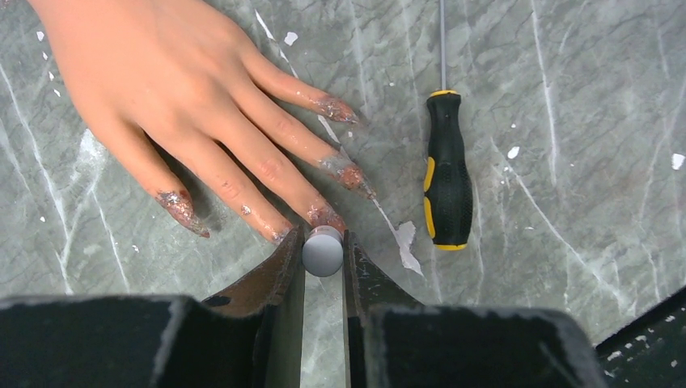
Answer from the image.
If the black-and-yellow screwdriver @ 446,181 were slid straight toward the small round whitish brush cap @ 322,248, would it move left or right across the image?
left
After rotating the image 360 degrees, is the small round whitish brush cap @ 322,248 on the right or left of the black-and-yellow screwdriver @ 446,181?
left
